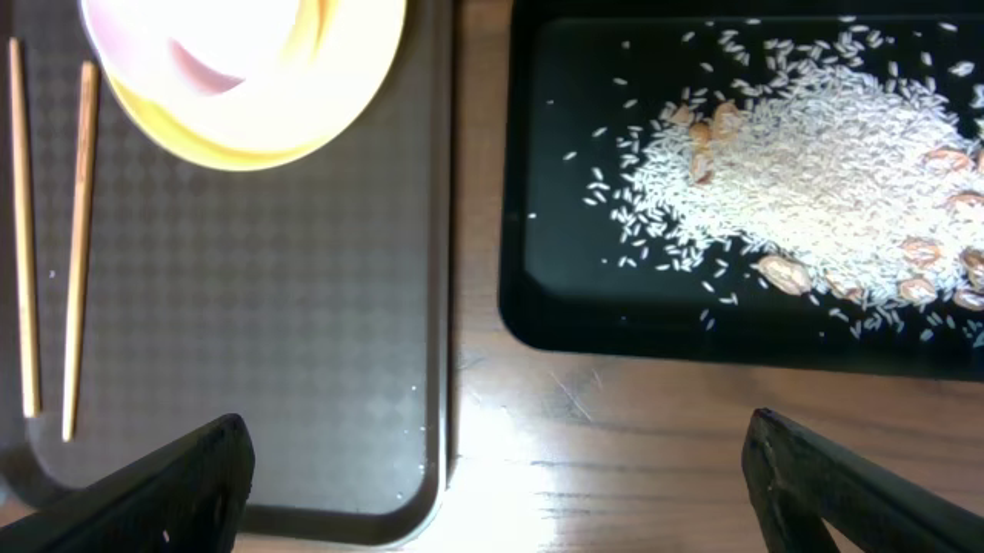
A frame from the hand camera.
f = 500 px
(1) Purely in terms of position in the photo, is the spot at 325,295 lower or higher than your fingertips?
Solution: In the photo, the spot at 325,295 appears higher than the fingertips.
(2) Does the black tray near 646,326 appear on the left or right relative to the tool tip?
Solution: From what I can see, right.
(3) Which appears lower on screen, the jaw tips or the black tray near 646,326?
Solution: In the image, the jaw tips appear lower than the black tray near 646,326.
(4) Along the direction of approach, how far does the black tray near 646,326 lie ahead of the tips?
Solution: About 0.168 m along the axis.
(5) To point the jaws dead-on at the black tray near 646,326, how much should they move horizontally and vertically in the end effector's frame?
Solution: It's 0.087 m to the right and 0.070 m down in the gripper's frame.
